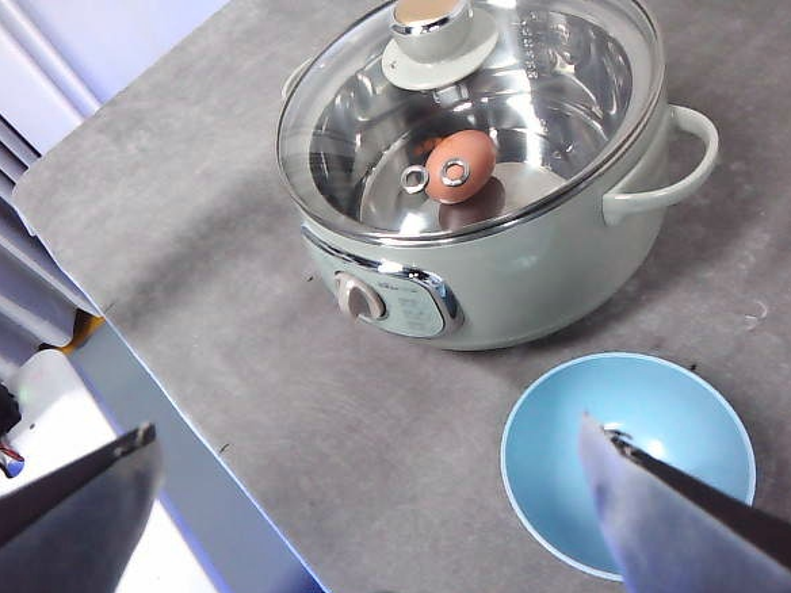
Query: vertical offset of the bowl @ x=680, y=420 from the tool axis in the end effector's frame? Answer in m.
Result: It's 0.099 m down.
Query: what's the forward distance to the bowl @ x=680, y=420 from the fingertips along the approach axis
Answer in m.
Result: Something like 0.178 m.
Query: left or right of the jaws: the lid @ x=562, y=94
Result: Right.
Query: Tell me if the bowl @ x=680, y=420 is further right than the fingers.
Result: yes
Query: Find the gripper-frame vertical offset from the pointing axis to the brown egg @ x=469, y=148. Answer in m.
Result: Move the gripper 0.033 m up.
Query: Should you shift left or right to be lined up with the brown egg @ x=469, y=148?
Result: My answer: right.
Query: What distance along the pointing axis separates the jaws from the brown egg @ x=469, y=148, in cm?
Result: That'd be 31.3 cm.
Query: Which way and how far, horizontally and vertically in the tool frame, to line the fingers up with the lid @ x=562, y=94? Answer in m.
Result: It's 0.130 m right and 0.067 m up.
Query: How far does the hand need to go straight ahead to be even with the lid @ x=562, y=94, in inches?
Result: The lid @ x=562, y=94 is 13.3 in ahead.
